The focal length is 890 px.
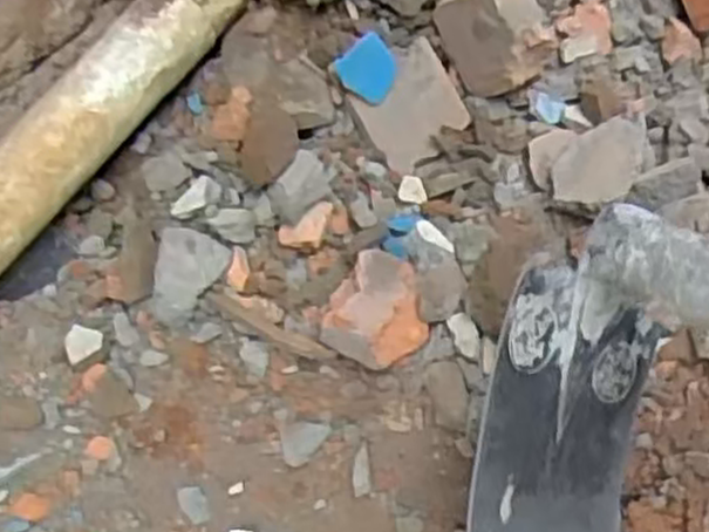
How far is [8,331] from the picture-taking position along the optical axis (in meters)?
0.844

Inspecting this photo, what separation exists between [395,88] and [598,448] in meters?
0.456

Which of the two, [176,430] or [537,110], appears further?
[537,110]

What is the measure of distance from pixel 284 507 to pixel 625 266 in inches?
15.41

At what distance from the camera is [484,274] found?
0.837 metres

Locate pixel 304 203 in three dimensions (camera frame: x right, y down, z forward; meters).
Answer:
(-0.049, -0.061, 0.907)

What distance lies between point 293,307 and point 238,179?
0.143 meters

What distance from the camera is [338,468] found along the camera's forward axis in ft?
2.679

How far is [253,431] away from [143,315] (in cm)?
16.9

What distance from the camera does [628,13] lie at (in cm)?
96.5

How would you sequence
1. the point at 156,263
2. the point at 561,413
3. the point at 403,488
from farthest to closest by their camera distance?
the point at 156,263 > the point at 403,488 > the point at 561,413

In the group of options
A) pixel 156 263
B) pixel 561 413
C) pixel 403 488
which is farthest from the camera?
pixel 156 263

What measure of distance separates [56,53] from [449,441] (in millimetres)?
513

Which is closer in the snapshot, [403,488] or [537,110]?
[403,488]

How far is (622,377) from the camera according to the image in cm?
66.5

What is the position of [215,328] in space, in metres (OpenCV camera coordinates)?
(-0.136, 0.063, 0.886)

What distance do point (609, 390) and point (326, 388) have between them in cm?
30.3

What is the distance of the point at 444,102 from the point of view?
3.119ft

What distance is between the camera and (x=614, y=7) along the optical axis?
0.968 meters

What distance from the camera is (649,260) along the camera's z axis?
586 millimetres

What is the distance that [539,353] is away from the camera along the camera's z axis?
1.995ft

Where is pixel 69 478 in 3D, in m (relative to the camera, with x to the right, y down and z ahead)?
(-0.255, 0.192, 0.807)

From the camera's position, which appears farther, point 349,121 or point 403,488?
point 349,121
